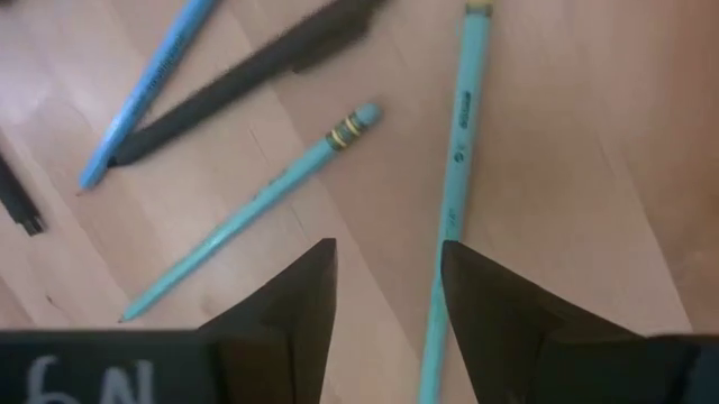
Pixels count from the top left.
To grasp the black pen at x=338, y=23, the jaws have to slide left.
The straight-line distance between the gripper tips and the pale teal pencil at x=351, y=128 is 5 cm.
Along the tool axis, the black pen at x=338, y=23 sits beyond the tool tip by 3 cm.
